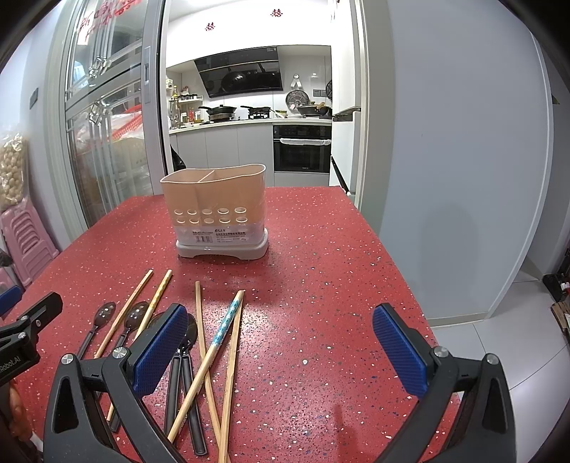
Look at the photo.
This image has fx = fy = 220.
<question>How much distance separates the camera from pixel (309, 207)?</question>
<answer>~51.8 centimetres</answer>
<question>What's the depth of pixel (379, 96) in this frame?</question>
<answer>~39.6 centimetres</answer>
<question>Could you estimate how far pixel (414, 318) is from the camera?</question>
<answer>~21.9 centimetres</answer>
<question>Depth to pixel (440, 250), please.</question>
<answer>~58.3 centimetres</answer>
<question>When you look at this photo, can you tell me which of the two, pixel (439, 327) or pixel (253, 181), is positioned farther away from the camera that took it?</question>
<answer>pixel (439, 327)</answer>
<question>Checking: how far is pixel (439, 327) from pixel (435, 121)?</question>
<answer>~91.1 centimetres</answer>
